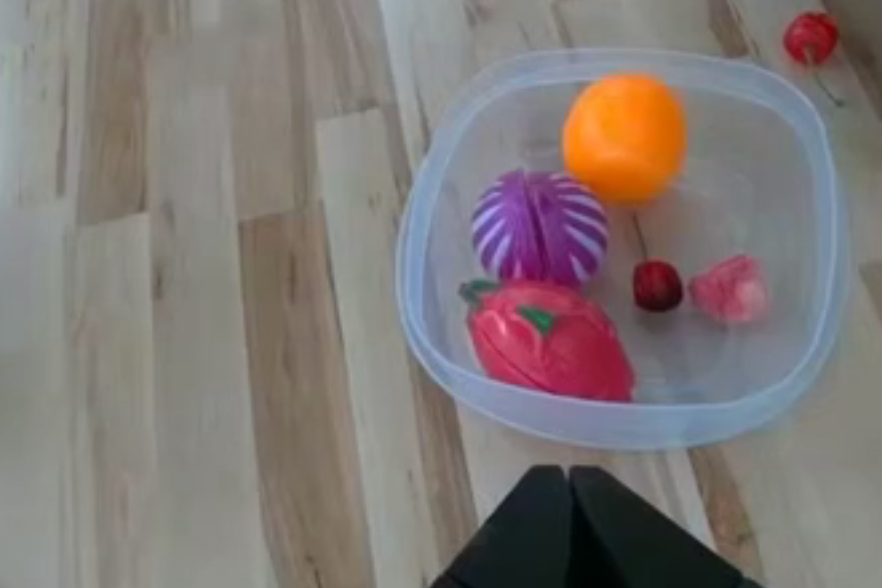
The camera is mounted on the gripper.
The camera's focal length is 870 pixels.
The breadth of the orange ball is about 5.2 centimetres.
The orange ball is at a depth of 36.1 centimetres.
